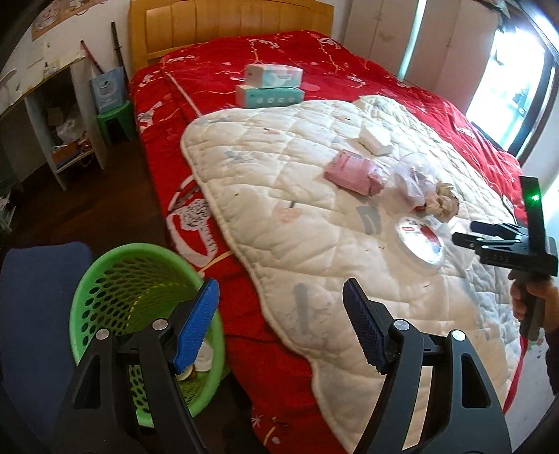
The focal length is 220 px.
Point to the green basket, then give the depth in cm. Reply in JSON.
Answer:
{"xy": [115, 279], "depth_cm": 28.3}

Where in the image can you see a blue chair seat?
(35, 314)

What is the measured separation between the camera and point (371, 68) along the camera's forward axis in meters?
1.09

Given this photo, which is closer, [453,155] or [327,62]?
[453,155]

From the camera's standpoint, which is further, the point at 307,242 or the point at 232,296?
the point at 232,296

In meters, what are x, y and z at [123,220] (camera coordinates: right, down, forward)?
(-0.745, -0.023, 0.823)

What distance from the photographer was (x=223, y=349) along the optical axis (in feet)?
0.72

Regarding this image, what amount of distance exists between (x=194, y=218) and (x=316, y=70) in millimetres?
1025

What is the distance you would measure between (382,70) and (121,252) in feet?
5.62

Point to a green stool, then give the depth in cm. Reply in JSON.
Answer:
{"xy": [115, 115], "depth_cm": 96.0}

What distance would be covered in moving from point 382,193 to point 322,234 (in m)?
0.14

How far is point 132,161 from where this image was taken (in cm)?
105.3

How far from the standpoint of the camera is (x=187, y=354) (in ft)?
0.22

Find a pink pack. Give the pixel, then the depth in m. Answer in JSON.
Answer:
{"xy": [353, 173], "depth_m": 0.258}

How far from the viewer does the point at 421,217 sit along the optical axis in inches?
11.16

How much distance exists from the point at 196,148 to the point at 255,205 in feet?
0.66

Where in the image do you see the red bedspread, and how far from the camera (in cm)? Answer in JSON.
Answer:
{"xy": [209, 104], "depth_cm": 44.7}

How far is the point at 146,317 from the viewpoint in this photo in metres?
0.39

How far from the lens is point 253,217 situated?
0.780 feet

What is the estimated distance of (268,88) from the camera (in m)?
0.44

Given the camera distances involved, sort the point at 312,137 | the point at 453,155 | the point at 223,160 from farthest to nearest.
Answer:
1. the point at 453,155
2. the point at 312,137
3. the point at 223,160

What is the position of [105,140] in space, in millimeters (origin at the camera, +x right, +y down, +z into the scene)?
(-1224, -597, 1037)
